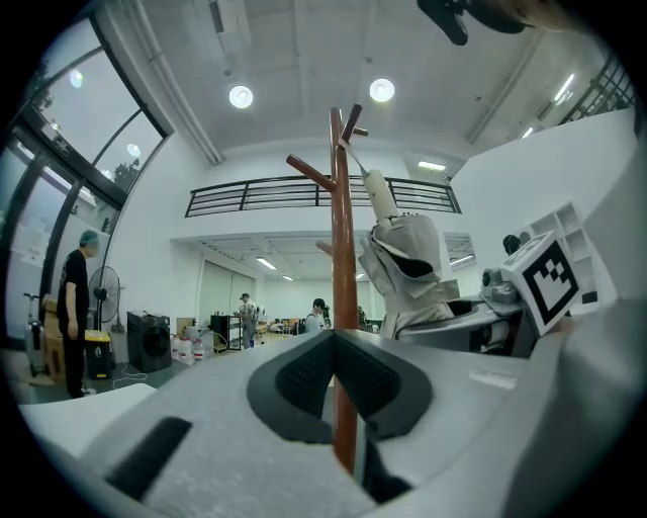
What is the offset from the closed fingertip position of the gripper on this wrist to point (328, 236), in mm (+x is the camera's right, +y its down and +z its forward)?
(19, -420, 2548)

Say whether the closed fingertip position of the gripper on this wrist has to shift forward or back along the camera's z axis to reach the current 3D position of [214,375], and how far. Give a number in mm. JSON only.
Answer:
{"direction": "back", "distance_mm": 62}

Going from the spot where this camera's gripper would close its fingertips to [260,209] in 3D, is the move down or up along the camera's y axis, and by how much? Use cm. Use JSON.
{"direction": "up", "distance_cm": 85.6}

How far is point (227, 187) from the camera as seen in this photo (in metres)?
2.68

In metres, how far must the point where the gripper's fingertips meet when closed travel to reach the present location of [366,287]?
6.24

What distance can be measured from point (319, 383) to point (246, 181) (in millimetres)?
3458

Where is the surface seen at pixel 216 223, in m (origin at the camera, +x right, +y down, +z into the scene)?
(-1.956, -0.607, 2.348)

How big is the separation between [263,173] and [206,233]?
5.425 ft

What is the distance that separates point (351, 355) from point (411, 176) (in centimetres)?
430.6

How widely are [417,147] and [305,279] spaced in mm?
5583

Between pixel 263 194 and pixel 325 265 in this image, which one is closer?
pixel 263 194

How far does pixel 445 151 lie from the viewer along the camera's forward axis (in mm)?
2751

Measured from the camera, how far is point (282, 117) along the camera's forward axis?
8.447 ft

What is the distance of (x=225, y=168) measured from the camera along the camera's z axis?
9.589 ft

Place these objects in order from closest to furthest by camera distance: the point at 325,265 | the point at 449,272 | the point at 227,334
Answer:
the point at 449,272 < the point at 227,334 < the point at 325,265

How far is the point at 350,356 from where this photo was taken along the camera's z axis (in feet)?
0.29

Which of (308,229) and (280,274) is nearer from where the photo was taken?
(308,229)

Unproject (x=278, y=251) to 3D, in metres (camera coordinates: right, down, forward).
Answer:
(-1.147, -0.135, 3.547)

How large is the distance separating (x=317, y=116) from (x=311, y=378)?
4025 millimetres

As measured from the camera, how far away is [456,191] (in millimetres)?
2636

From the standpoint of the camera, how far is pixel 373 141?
9.417 feet

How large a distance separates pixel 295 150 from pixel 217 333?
15.022 feet

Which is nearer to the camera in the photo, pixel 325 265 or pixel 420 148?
pixel 420 148

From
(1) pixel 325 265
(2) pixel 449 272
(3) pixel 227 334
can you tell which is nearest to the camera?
(2) pixel 449 272

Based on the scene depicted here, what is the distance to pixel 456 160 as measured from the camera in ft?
9.29

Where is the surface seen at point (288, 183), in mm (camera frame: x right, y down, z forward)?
(-727, -1410, 2715)

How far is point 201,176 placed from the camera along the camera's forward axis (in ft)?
9.14
